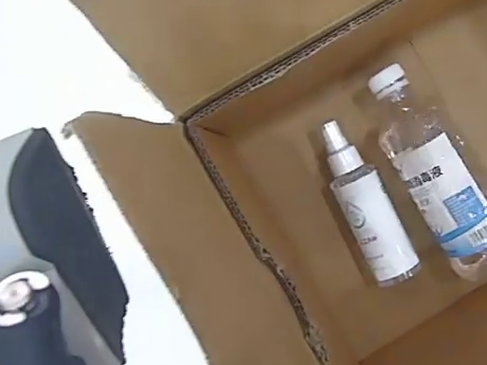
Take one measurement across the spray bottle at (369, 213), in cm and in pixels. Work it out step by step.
True span ≈ 14.2 cm
Endpoints: (325, 122), (401, 279)
Apparent span = √((401 − 325)² + (279 − 122)²) = 174 px
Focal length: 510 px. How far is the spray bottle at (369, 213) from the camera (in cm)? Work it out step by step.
Distance from the camera = focal length × true span / apparent span = 510 × 14.2 / 174 = 41.6 cm
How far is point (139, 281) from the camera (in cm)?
43.0
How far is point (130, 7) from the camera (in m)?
0.222
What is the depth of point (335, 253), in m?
0.436
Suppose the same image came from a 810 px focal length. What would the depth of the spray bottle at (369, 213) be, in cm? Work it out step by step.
Distance from the camera = focal length × true span / apparent span = 810 × 14.2 / 174 = 66.1 cm
